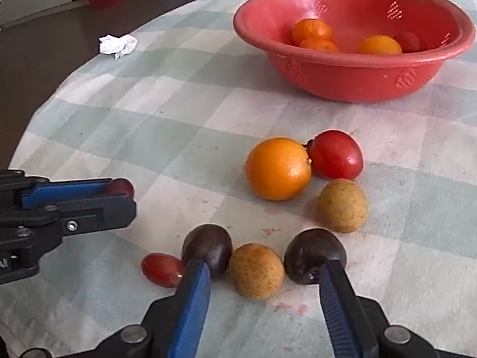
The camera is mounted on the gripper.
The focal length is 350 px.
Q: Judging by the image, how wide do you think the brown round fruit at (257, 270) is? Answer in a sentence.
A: Width-wise, the brown round fruit at (257, 270) comes in at 2.6 centimeters.
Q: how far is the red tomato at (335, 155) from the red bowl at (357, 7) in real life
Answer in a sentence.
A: Taking depth into account, the red bowl at (357, 7) and the red tomato at (335, 155) are 21.5 centimeters apart.
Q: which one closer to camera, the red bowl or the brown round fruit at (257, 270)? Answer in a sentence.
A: Of the brown round fruit at (257, 270) and the red bowl, the one nearer the lens is the brown round fruit.
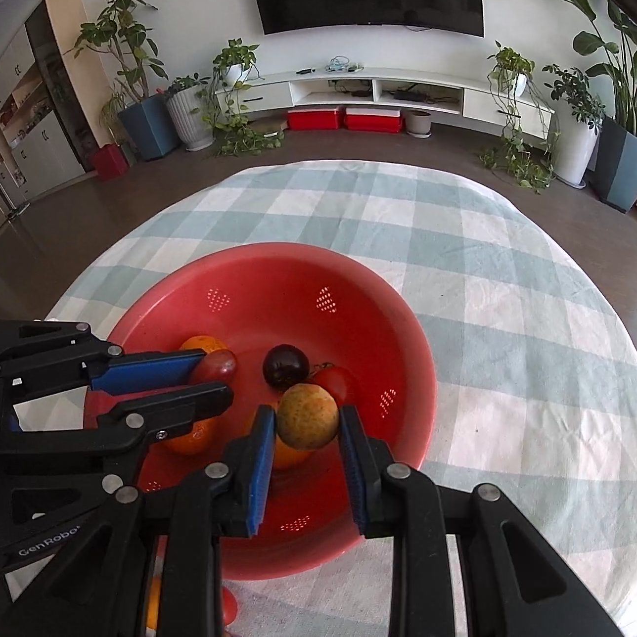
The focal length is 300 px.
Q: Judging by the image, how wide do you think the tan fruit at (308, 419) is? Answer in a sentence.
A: Width-wise, the tan fruit at (308, 419) comes in at 2.3 centimeters.
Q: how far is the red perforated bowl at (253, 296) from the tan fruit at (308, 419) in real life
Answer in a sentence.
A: Taking depth into account, the tan fruit at (308, 419) and the red perforated bowl at (253, 296) are 12.5 centimeters apart.
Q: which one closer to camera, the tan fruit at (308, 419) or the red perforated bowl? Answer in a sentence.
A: Of the red perforated bowl and the tan fruit at (308, 419), the one nearer the lens is the tan fruit.
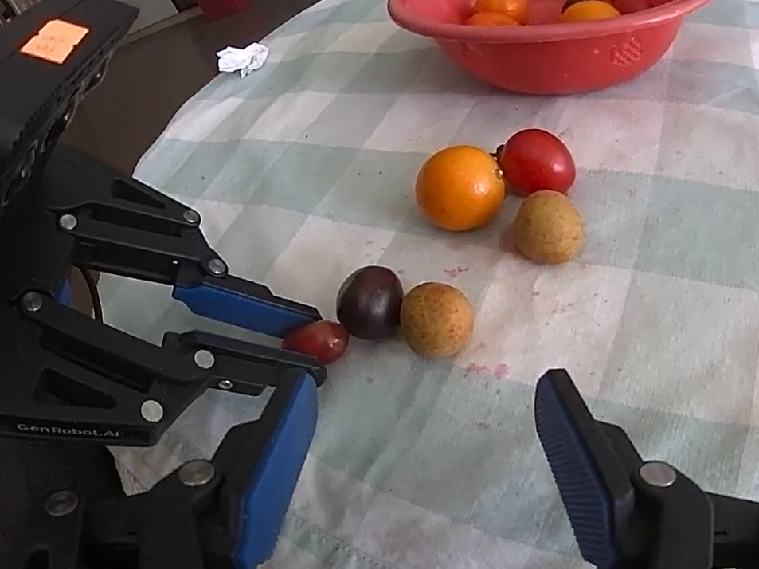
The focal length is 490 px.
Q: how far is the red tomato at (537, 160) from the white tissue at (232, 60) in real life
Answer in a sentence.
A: Taking depth into account, the white tissue at (232, 60) and the red tomato at (537, 160) are 33.0 centimeters apart.
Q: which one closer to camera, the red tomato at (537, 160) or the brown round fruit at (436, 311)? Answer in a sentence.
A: Of the brown round fruit at (436, 311) and the red tomato at (537, 160), the one nearer the lens is the brown round fruit.
